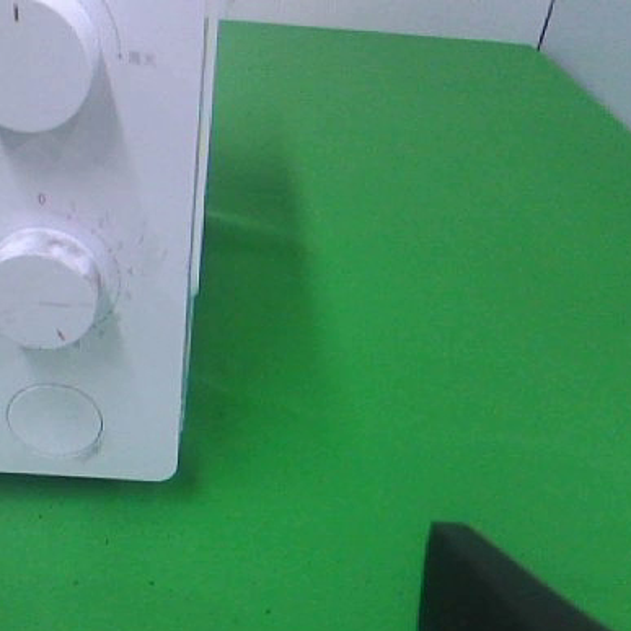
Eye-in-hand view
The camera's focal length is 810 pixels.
Operator: In the wrist camera image, what side-to-side and up-down translation aligns the tool tip with the timer knob at pixel column 25, row 56?
Robot: Left 0.045 metres, then up 0.070 metres
Operator: The timer knob at pixel column 25, row 56: still ahead of the fingertips after they advance 0.06 metres in the direction they face? Yes or no?
Robot: Yes
Operator: From the tips of the fingers, how far forward along the approach axis is the round button at pixel column 54, row 419?
Robot: 0.177 metres
Operator: Are the gripper and the round button at pixel column 54, row 419 aligned to within 0.039 metres? Yes or no?
Robot: No
